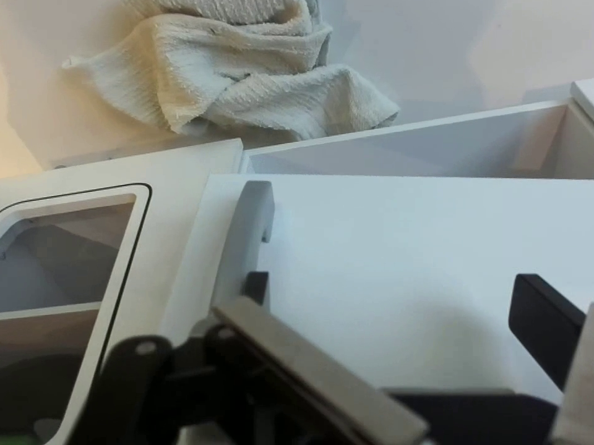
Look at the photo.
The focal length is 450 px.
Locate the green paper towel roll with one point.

Not in view.

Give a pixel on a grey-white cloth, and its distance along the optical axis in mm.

(243, 68), 347 mm

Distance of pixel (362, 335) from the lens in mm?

180 mm.

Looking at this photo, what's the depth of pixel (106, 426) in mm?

78 mm.

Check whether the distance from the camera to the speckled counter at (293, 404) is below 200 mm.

Not in frame.

